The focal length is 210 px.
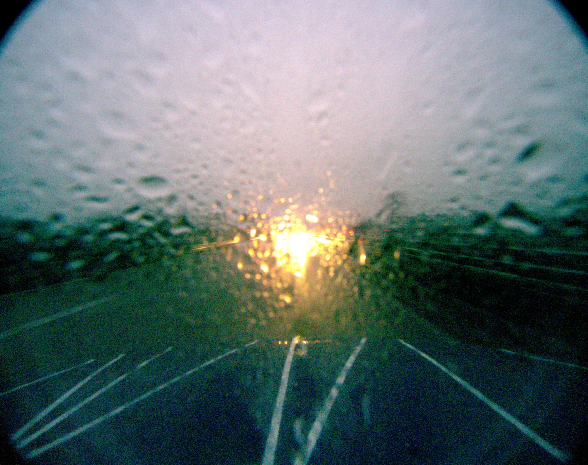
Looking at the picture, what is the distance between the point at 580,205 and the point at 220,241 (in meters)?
47.9

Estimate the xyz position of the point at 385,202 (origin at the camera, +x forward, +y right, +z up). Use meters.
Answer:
(7.83, 3.44, 1.24)

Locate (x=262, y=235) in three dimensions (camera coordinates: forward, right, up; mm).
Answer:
(61108, -9659, -210)

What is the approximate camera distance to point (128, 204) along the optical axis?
22260 mm

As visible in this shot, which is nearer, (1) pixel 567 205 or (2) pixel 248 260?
(2) pixel 248 260

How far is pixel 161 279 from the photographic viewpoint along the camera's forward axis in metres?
7.93

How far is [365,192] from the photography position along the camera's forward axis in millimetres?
8075

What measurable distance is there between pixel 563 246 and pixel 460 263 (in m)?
14.1

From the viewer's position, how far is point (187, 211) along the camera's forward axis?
3317 centimetres

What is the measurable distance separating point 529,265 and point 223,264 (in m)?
11.2

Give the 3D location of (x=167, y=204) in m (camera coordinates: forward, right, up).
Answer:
(23.77, -14.64, 3.50)

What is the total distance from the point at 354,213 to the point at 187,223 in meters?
25.0

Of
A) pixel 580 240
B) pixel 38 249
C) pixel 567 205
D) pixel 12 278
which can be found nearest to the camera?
pixel 12 278

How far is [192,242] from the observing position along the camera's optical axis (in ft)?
68.9

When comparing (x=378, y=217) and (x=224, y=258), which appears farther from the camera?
(x=224, y=258)

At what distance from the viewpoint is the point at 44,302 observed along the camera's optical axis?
554cm

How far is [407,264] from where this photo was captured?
7912 mm

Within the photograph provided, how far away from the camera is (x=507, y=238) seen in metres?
16.4

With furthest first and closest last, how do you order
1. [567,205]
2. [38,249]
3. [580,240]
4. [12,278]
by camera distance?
1. [567,205]
2. [580,240]
3. [38,249]
4. [12,278]

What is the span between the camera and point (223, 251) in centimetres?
2066

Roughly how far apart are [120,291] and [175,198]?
67.0ft

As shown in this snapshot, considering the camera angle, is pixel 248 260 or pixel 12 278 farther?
pixel 248 260

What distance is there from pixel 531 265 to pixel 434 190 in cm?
393
